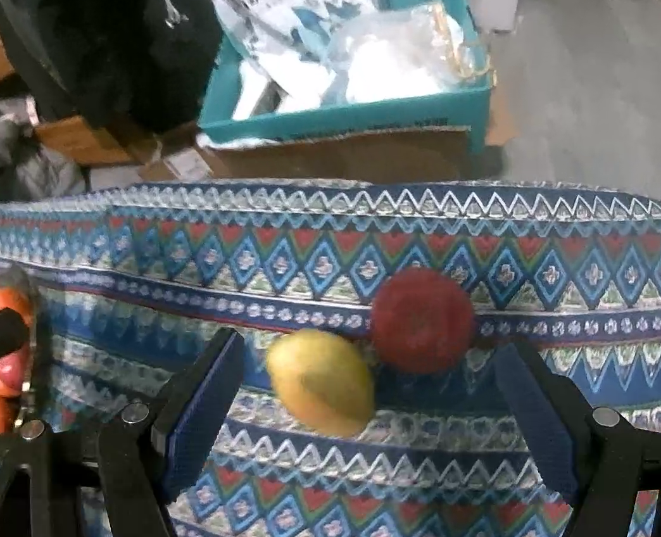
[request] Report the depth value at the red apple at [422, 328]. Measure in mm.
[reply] 231
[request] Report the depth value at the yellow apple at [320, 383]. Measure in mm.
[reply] 229
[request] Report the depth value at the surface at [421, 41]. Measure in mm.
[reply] 372
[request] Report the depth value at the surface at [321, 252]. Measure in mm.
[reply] 314
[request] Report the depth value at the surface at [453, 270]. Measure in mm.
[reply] 288
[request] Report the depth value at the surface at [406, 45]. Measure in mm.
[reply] 384
